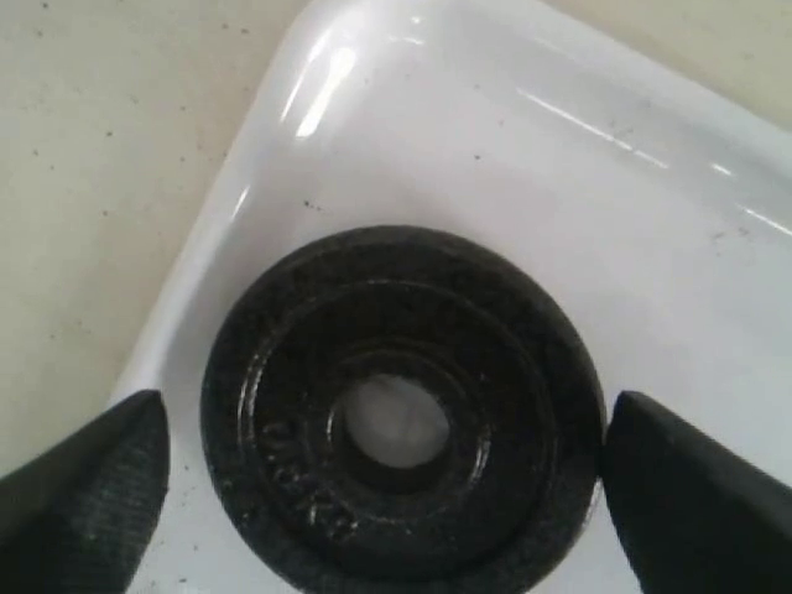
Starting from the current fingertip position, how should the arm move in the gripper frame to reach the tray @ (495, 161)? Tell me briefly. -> 23 mm to the right, 48 mm up and 31 mm forward in the gripper frame.
